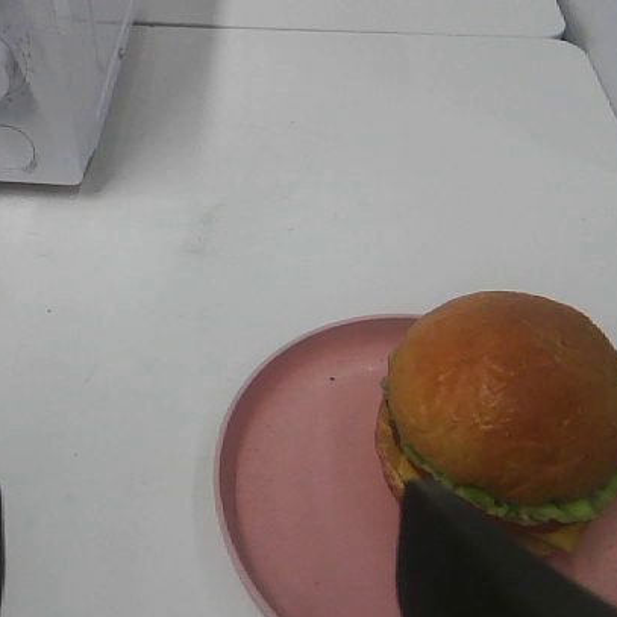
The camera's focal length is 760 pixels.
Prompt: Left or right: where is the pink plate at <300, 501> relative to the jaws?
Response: Right.

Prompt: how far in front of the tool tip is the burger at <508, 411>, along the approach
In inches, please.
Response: 5.8 in.

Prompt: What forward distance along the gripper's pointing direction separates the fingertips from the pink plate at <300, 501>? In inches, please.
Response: 8.6 in.

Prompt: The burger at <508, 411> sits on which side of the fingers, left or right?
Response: Right.

